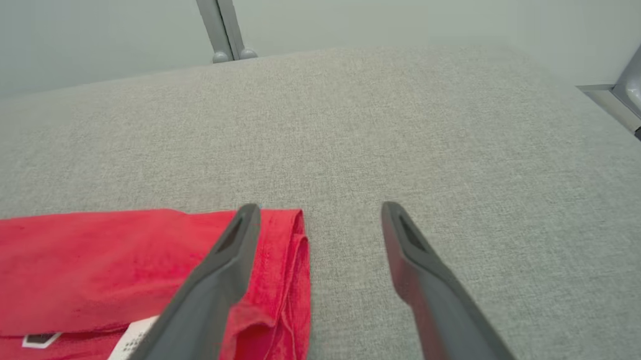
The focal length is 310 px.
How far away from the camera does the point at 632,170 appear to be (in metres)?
0.231

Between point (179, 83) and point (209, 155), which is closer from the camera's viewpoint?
point (209, 155)

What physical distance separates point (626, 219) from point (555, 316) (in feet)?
0.318

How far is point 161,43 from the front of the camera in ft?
2.240

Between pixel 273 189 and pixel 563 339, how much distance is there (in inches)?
7.58

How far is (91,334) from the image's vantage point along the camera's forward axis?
0.522 ft

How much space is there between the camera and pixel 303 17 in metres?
0.668

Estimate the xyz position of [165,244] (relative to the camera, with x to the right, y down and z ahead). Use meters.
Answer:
(-0.093, 0.039, 0.179)

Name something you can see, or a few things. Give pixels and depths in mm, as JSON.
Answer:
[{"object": "garment", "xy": [66, 263], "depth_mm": 182}]

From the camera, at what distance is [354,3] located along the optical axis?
65.2 cm

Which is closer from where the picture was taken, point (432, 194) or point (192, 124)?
point (432, 194)

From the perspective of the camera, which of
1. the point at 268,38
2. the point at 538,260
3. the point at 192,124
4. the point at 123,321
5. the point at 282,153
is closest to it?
the point at 123,321

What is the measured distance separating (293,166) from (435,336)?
7.38 inches

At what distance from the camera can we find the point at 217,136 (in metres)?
0.273

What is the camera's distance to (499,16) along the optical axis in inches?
26.80

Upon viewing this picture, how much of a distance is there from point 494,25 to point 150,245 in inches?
31.89

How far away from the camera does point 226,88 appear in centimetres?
33.7

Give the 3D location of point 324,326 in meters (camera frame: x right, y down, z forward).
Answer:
(0.002, 0.081, 0.166)
